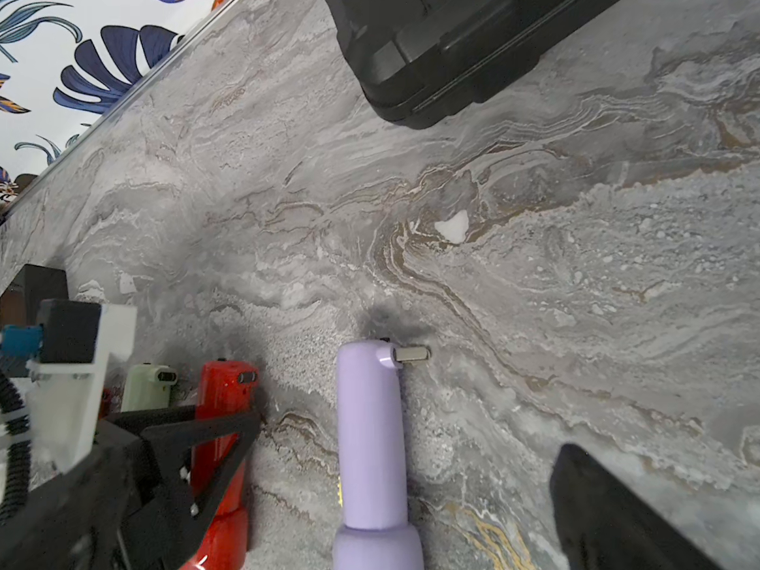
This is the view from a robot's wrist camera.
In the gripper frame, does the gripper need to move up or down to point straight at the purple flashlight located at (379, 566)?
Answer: Down.
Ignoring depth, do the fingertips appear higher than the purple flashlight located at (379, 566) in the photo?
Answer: Yes.
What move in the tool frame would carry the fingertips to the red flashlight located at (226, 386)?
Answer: 8.0 cm to the left, 13.9 cm down and 15.8 cm forward.
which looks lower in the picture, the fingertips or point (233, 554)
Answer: Point (233, 554).
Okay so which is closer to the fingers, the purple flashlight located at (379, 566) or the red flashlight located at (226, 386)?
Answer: The purple flashlight.
